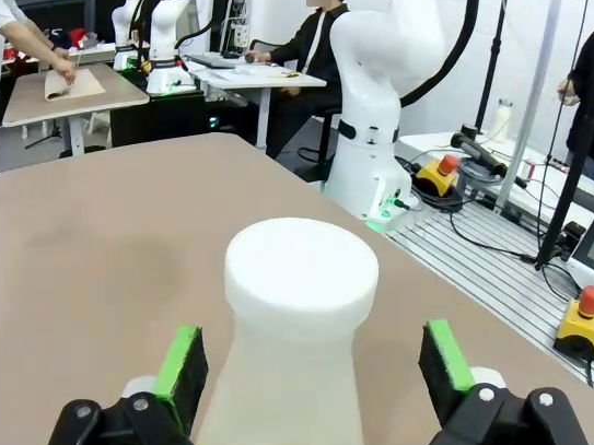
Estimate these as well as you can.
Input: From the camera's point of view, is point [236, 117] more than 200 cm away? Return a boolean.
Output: true
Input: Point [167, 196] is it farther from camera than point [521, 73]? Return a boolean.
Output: false
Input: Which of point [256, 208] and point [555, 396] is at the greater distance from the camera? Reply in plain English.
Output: Measured from the camera, the farther of point [256, 208] and point [555, 396] is point [256, 208].
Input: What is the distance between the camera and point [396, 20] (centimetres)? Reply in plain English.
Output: The estimated depth of point [396, 20] from the camera is 57.0 cm.
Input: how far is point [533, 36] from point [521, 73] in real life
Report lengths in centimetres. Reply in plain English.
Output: The segment joining point [521, 73] and point [533, 36] has a length of 26.1 cm.
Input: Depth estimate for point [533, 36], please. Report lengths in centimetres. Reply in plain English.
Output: Point [533, 36] has a depth from the camera of 194.4 cm.
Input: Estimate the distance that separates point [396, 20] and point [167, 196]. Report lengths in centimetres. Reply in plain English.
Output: Going straight from point [396, 20] to point [167, 196] covers 44.7 cm.
